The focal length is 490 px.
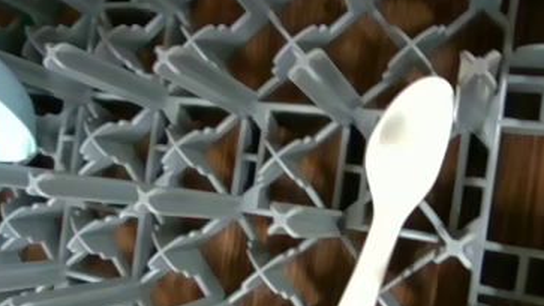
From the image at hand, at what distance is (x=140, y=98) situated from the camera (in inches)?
9.60

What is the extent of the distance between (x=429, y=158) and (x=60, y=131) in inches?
8.16

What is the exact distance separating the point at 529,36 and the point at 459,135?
0.167 ft

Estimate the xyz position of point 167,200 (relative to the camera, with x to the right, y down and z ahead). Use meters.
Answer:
(-0.045, 0.021, 0.208)

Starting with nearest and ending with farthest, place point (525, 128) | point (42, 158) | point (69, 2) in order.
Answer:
point (525, 128), point (69, 2), point (42, 158)

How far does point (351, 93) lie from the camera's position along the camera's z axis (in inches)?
8.29

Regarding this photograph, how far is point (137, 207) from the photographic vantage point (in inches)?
10.08

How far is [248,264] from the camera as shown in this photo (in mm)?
246

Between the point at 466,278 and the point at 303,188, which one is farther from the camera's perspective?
the point at 303,188

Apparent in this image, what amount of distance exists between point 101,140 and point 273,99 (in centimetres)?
9.5

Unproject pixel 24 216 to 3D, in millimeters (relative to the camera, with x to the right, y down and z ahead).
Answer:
(-144, 37, 277)

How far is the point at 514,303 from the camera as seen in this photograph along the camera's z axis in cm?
20.0

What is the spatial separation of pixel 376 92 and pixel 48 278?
20.4 centimetres

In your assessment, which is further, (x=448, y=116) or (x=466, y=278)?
(x=466, y=278)

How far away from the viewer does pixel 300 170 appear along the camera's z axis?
0.239m

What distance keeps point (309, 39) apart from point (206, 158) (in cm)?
8.0

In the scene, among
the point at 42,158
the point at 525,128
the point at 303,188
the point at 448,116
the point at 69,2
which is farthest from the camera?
the point at 42,158

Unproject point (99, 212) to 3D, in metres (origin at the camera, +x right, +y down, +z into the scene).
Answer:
(-0.099, 0.034, 0.276)

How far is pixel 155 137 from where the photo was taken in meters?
0.261

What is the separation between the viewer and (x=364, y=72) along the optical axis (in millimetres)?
237

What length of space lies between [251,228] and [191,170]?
48 mm

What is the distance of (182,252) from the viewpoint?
24.2 cm
